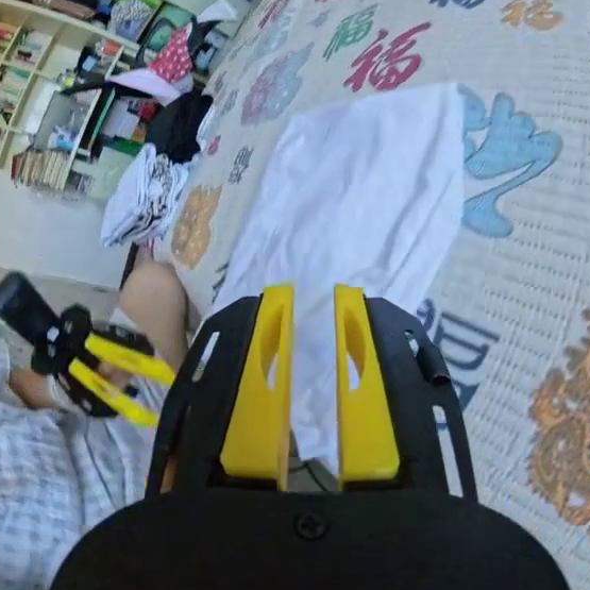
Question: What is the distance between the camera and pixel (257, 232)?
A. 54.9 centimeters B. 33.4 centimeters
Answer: B

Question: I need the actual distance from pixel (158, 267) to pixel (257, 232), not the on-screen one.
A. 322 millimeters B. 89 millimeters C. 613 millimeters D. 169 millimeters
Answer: A

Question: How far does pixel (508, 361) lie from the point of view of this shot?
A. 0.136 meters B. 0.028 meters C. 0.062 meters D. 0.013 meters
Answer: A

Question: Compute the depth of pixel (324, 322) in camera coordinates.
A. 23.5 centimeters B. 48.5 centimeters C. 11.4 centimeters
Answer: A

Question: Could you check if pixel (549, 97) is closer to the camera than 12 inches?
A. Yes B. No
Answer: A

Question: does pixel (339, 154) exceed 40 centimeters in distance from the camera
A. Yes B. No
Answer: B

